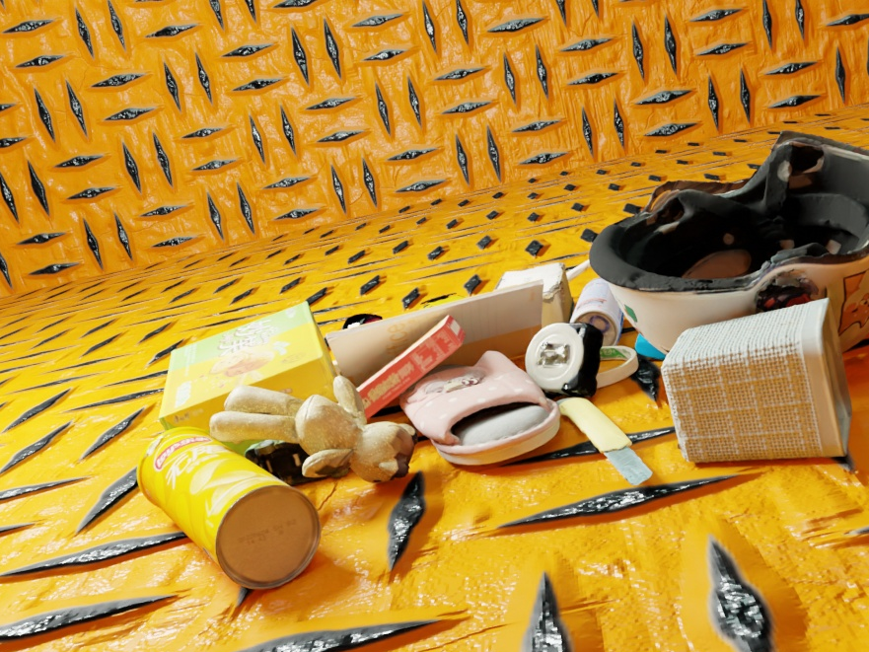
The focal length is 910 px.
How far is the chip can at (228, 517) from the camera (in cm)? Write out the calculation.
Edges: (141, 459), (309, 562)
True span across the view: about 14.5 cm
Span in pixels = sqrt((309 - 141)^2 + (562 - 459)^2) = 197 px
Distance = focal length * true span / span in pixels = 910 * 14.5 / 197 = 67.0 cm
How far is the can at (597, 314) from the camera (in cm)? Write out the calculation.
Edges: (579, 296), (622, 328)
True span across the view: about 5.7 cm
Span in pixels = sqrt((622 - 579)^2 + (328 - 296)^2) = 54 px
Distance = focal length * true span / span in pixels = 910 * 5.7 / 54 = 96.1 cm
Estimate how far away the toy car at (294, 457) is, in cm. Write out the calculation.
Edges: (255, 444), (339, 477)
True span across the view: about 7.6 cm
Span in pixels = sqrt((339 - 255)^2 + (477 - 444)^2) = 90 px
Distance = focal length * true span / span in pixels = 910 * 7.6 / 90 = 76.8 cm
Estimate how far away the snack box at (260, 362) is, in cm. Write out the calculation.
Edges: (158, 416), (332, 352)
True span across the view: about 18.8 cm
Span in pixels = sqrt((332 - 158)^2 + (416 - 352)^2) = 185 px
Distance = focal length * true span / span in pixels = 910 * 18.8 / 185 = 92.5 cm
